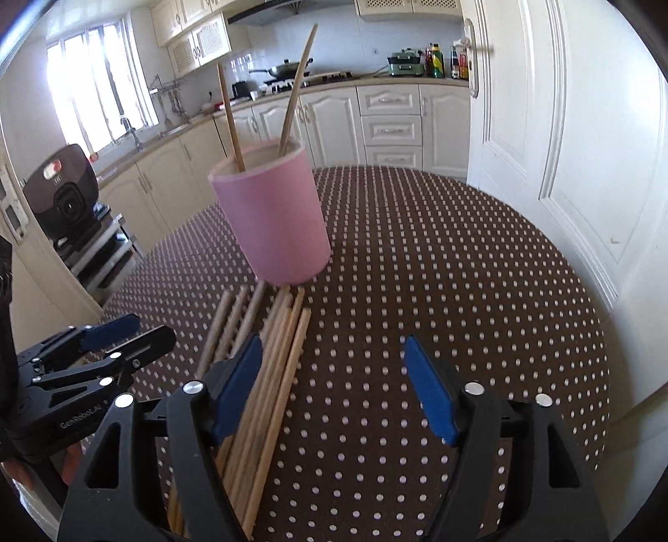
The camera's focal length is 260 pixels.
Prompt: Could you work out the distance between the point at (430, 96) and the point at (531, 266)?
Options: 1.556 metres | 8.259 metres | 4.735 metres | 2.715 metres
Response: 1.556 metres

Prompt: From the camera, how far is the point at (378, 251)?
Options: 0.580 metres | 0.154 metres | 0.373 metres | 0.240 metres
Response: 0.240 metres

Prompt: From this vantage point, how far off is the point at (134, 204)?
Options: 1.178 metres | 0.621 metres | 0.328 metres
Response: 1.178 metres

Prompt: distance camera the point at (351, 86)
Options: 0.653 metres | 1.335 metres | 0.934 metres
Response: 1.335 metres

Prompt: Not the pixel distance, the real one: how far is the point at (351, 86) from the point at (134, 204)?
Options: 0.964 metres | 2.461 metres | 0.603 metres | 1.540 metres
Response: 1.540 metres

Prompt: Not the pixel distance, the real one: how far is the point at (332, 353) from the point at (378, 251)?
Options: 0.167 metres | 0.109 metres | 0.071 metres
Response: 0.109 metres

